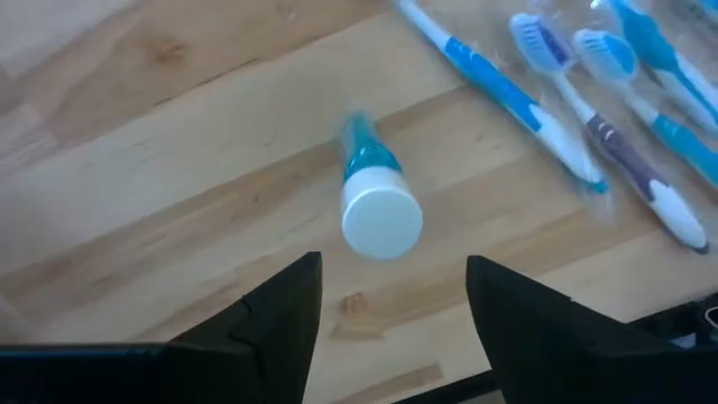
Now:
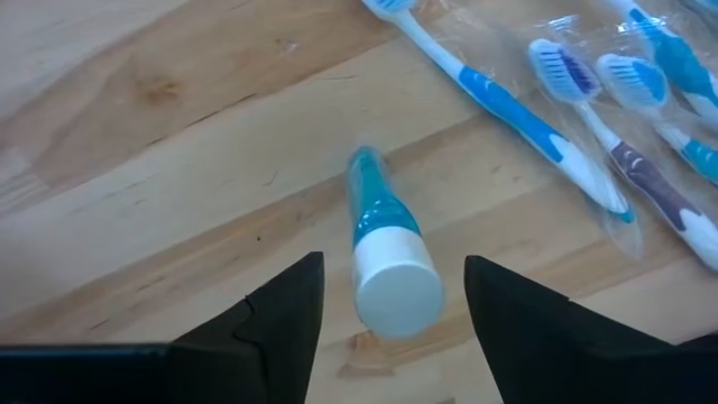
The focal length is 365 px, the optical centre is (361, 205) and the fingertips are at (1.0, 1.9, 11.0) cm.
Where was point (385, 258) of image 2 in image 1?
[368, 187]
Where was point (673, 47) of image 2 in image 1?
[641, 24]
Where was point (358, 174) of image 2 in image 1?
[350, 132]
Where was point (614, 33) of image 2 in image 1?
[587, 8]
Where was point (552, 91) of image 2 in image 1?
[531, 63]
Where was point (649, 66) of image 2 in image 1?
[619, 41]
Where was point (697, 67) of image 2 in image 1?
[663, 43]
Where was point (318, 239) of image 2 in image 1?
[312, 199]
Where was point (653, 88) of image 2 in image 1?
[623, 61]
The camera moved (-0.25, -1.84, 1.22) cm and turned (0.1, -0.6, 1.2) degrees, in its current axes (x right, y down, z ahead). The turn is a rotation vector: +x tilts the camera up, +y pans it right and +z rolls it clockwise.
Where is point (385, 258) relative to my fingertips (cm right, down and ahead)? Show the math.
Match in image 1: (368, 187)
Lens distortion: small
With the camera's turn undone = (368, 187) rotated by (-0.1, 0.6, -1.2) degrees = (371, 187)
Shift in y = 187 - 258 = -71 px
Pixels from centre = 187 - 205 = -18 px
Depth = (focal length * move down - pixels from centre * move ahead) / shift = (365 * (-1.84) - (-18) * 1.22) / (-71) = (-671.6 - (-21.96)) / (-71) = -649.64 / (-71) = 9.1 cm
Right of the camera = (x - centre x) * depth / focal length = (385 - 361) * 9.1 / 365 = 0.6 cm
Down from the camera = (y - centre y) * depth / focal length = (258 - 205) * 9.1 / 365 = 1.3 cm
From the fingertips = (right, down, depth) - fingertips = (0.6, 1.3, 9.1) - (1.0, 1.9, 11.0) = (-0.4, -0.6, -1.9) cm
Between the fingers? maybe
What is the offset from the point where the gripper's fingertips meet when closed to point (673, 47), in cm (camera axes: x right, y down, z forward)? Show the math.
Match in image 1: (641, 24)
Lens distortion: small
With the camera's turn undone = (641, 24) rotated by (-0.1, 0.6, -1.2) degrees = (643, 17)
Shift in x = 643 - 673 = -30 px
Pixels from centre = 643 - 361 = 282 px
Depth = (focal length * move right - pixels from centre * move ahead) / shift = (365 * (-0.25) - 282 * 1.22) / (-30) = (-91.25 - 344.04) / (-30) = -435.29 / (-30) = 14.5 cm
Right of the camera ≈ 12.6 cm
Down from the camera ≈ -6.4 cm
From the fingertips = (right, down, depth) - fingertips = (12.6, -6.4, 14.5) - (1.0, 1.9, 11.0) = (11.6, -8.3, 3.5) cm
Between the fingers? no
